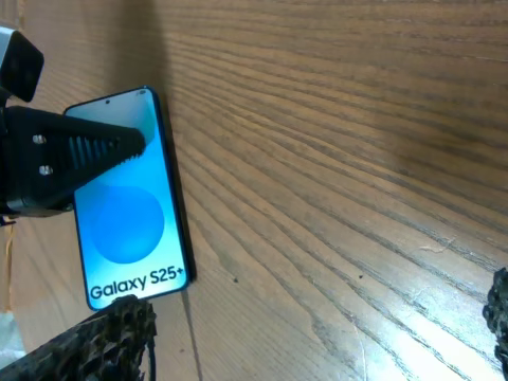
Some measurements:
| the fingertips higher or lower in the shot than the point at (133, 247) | Lower |
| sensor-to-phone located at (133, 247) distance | 25.1cm |
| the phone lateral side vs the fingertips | Left |
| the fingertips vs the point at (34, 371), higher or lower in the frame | Higher |
